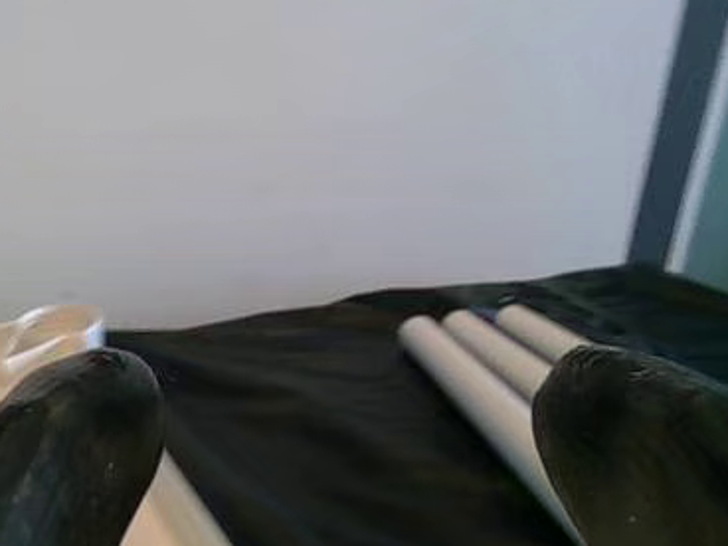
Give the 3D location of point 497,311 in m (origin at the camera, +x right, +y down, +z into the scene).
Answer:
(0.096, 0.029, 0.597)

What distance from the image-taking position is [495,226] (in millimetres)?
895

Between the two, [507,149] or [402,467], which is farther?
[507,149]

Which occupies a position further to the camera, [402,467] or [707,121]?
[707,121]

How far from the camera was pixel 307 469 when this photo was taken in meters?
0.433

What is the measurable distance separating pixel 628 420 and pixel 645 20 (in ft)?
3.004

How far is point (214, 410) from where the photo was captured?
1.556 feet

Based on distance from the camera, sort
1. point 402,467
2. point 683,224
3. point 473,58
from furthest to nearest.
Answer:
point 683,224 → point 473,58 → point 402,467

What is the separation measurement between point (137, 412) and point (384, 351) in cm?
47.2

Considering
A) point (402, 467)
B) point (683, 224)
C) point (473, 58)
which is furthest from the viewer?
point (683, 224)

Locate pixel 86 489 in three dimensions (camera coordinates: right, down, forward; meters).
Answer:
(-0.026, 0.020, 0.071)

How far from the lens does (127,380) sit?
0.089 meters

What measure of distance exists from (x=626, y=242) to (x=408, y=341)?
54.2cm

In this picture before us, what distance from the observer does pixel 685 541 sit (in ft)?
0.238

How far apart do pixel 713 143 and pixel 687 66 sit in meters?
0.110

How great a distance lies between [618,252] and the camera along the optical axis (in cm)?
99.7

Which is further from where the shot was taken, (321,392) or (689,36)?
(689,36)

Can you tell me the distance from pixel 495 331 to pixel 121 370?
1.541 feet

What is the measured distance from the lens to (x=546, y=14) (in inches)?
33.44

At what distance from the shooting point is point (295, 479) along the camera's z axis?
425mm

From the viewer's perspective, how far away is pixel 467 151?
85.0 cm

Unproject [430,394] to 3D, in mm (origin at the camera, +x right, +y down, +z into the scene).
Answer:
(41, 77, 507)
